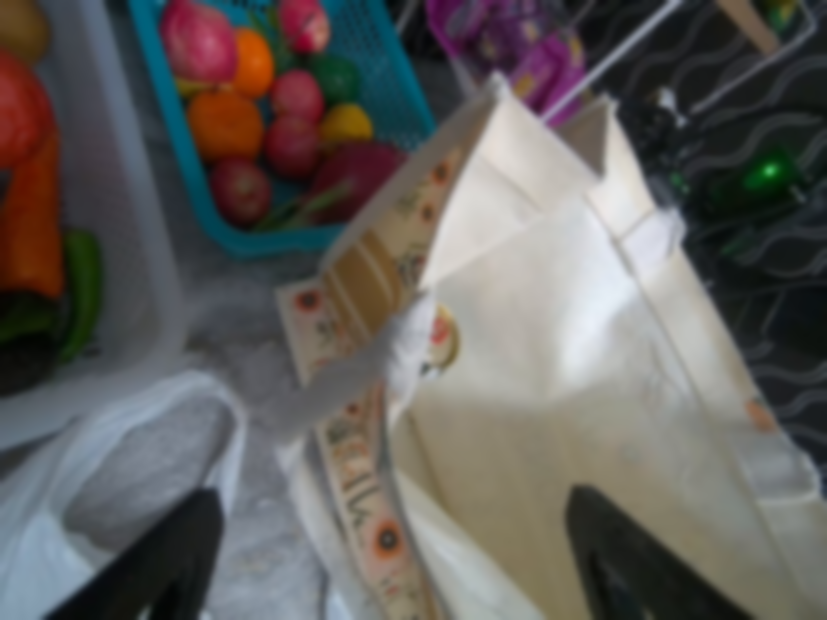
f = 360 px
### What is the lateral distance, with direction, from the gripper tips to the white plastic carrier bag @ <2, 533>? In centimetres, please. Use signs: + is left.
17.0

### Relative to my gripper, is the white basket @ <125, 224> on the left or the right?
left

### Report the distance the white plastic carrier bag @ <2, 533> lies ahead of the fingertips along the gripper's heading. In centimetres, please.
3.9

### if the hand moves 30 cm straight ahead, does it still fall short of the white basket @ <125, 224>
Nope

